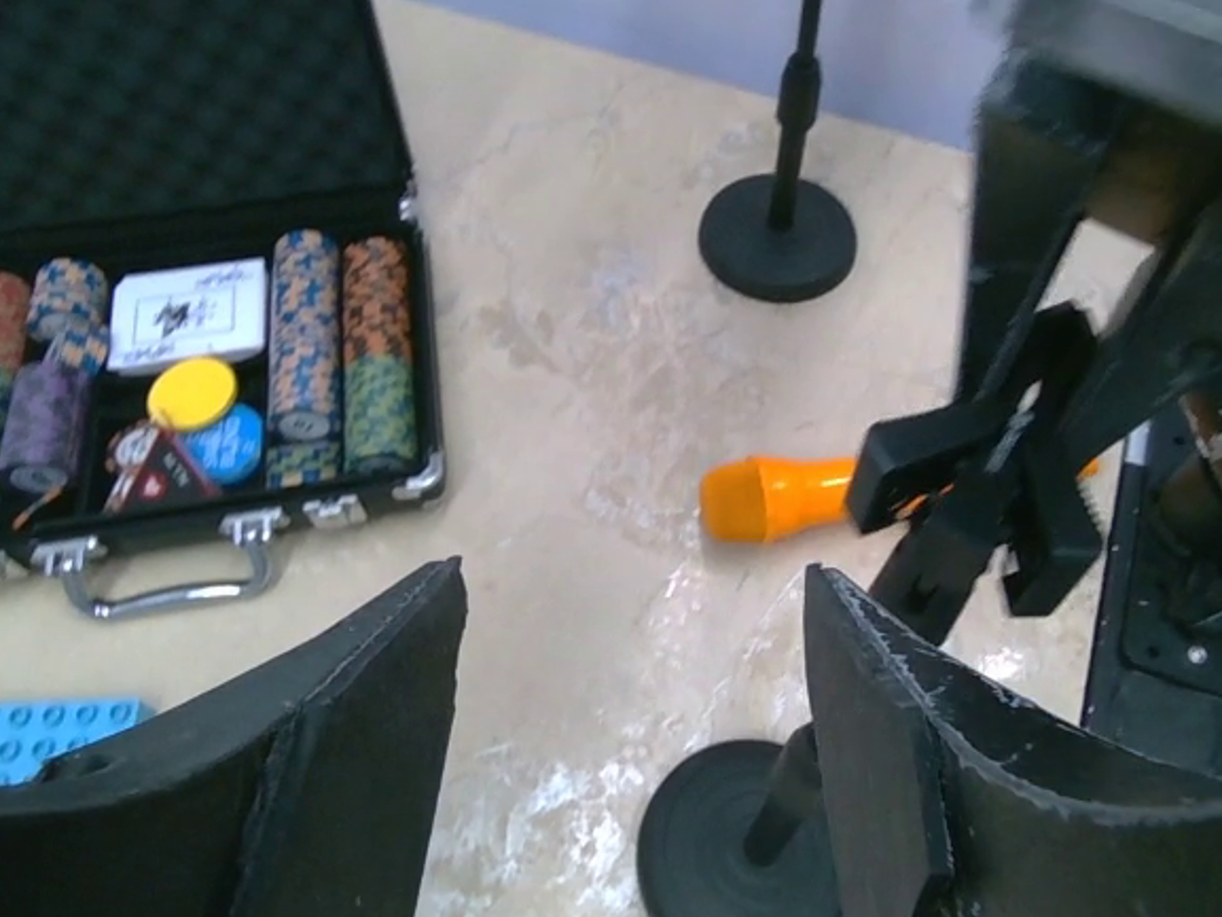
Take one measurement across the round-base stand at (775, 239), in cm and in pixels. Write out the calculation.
Actual size ≈ 10.9 cm
Edges: (699, 239), (856, 239)
Size in pixels = 856 − 699 = 157 px
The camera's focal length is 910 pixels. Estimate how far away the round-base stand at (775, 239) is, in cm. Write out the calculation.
Depth = focal length × actual size ÷ size in pixels = 910 × 10.9 ÷ 157 = 63.2 cm
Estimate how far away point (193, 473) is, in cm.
51.5
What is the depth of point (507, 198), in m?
0.660
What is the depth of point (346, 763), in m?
0.091
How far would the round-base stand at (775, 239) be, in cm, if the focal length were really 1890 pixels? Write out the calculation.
Depth = focal length × actual size ÷ size in pixels = 1890 × 10.9 ÷ 157 = 131.2 cm
